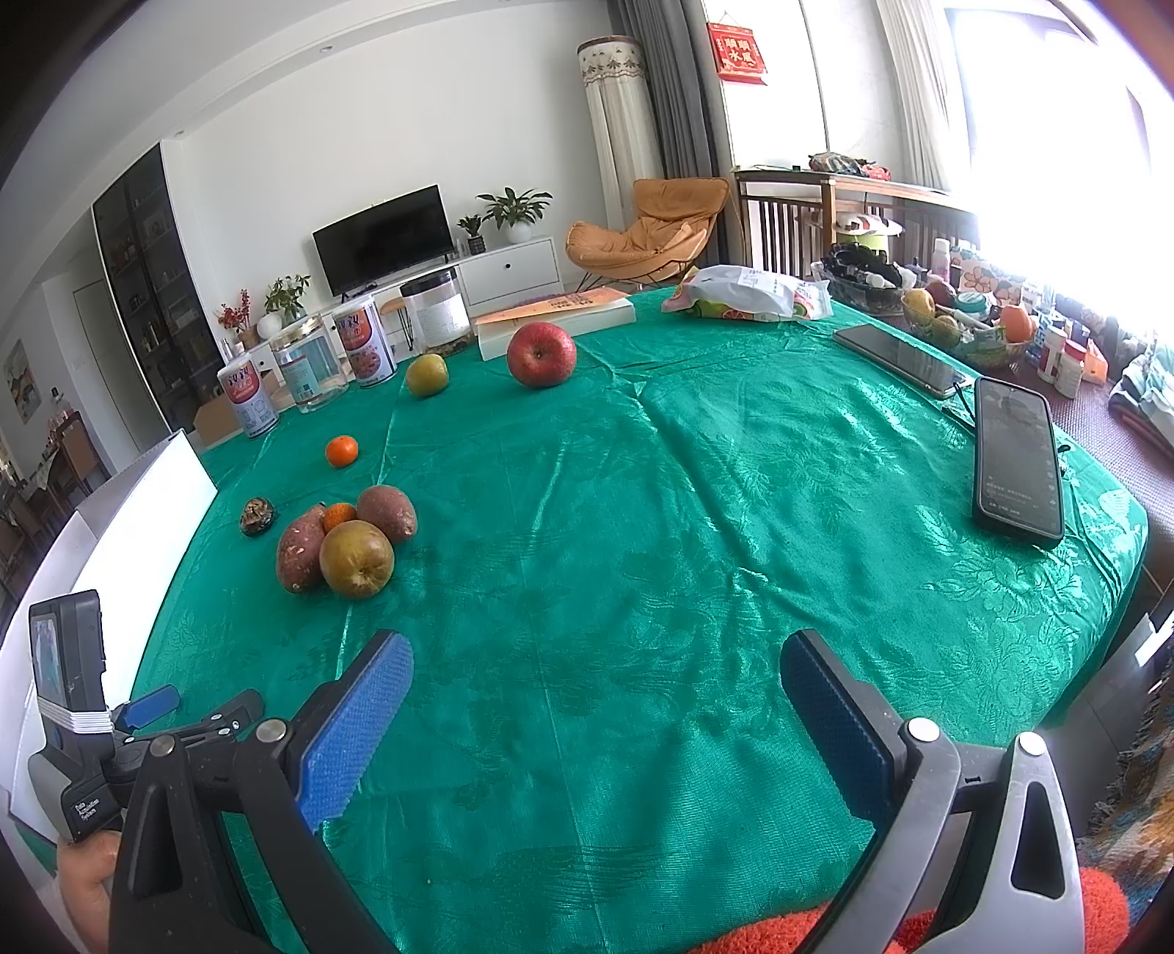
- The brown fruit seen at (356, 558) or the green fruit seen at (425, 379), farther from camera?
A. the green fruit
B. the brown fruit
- A
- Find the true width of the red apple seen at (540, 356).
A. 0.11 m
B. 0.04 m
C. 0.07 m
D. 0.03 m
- C
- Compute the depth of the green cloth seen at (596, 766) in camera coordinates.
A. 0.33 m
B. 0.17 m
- B
